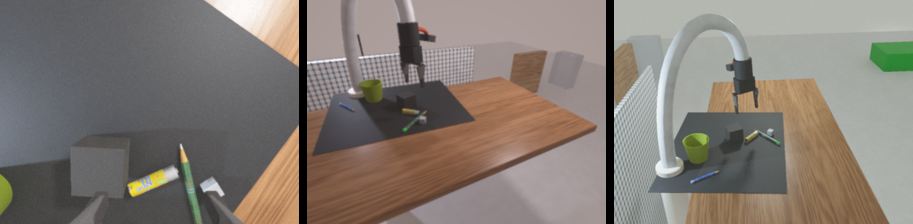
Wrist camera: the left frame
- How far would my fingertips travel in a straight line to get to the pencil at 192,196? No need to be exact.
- approximately 12 centimeters
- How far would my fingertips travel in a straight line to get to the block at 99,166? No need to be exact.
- approximately 8 centimeters
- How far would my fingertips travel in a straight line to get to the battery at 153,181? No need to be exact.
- approximately 10 centimeters
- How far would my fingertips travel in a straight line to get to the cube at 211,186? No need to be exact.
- approximately 12 centimeters
